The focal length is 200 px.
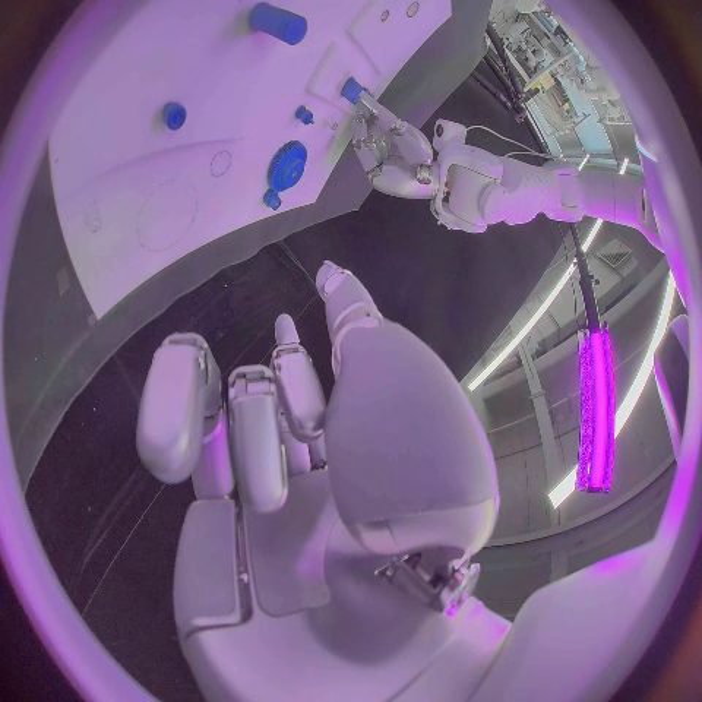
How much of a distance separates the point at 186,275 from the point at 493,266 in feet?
3.754

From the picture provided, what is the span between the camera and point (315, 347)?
3.044ft

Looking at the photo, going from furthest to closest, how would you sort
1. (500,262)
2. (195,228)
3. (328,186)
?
(500,262) > (328,186) > (195,228)

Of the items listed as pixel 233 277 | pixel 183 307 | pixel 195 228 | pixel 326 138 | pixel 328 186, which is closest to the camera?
pixel 195 228

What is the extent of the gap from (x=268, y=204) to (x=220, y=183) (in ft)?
0.291

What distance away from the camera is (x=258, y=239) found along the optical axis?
1.015ft

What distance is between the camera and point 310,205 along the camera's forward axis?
15.31 inches

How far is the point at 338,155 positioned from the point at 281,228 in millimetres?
161

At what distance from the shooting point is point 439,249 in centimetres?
82.6

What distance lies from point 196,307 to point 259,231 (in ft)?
1.232

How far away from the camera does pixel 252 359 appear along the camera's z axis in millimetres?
696

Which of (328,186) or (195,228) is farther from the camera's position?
(328,186)

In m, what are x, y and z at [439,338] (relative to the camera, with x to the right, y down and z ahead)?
(0.531, -0.054, 1.034)

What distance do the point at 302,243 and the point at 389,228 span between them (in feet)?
1.383

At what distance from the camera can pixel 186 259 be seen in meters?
0.189

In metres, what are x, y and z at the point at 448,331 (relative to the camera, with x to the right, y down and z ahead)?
(0.573, -0.086, 1.006)

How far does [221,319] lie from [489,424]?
2.962m

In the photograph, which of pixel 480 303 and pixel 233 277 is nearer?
pixel 233 277

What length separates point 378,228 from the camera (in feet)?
2.759

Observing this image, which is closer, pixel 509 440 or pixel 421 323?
pixel 421 323

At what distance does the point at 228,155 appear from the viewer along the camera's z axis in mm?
140

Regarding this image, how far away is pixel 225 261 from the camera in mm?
269

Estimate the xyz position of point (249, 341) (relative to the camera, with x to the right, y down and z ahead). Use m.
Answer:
(-0.357, -0.027, 0.693)
